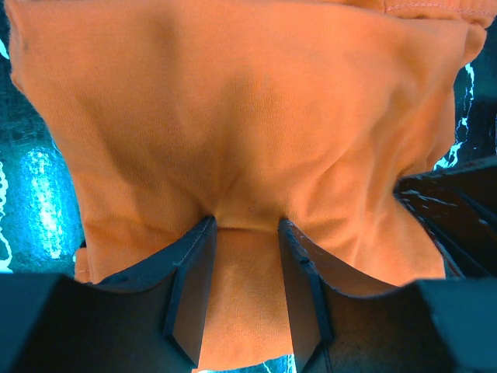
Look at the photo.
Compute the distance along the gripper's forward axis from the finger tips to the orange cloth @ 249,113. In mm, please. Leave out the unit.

26

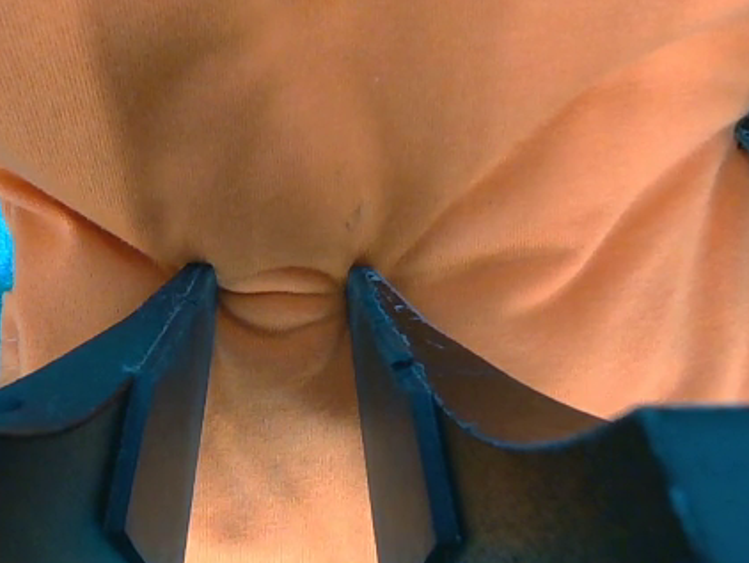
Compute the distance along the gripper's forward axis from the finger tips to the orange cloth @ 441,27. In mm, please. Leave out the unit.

17

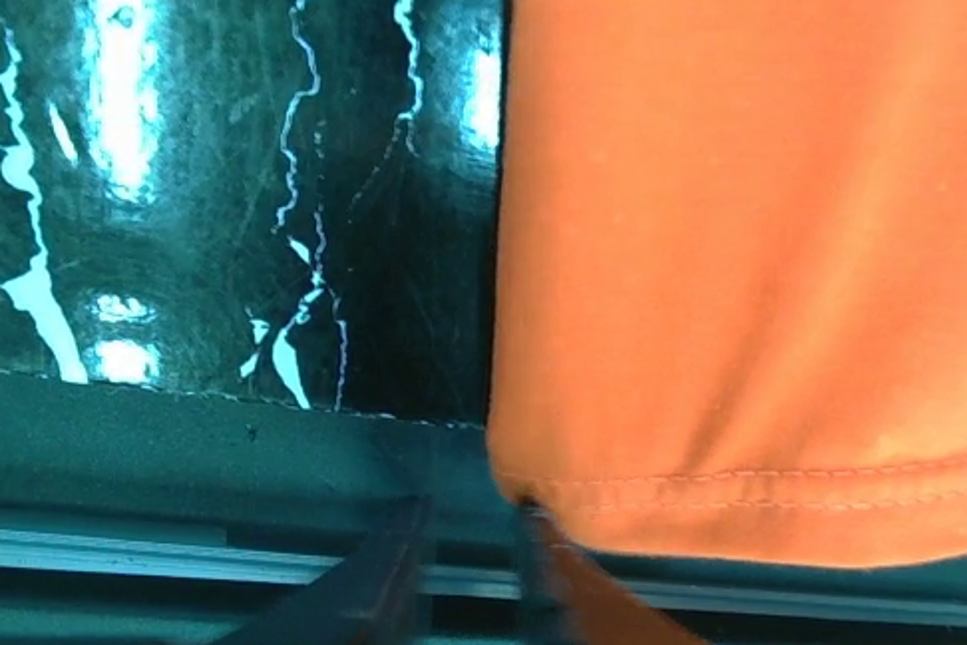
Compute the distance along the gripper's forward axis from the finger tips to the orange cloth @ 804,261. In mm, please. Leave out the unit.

12

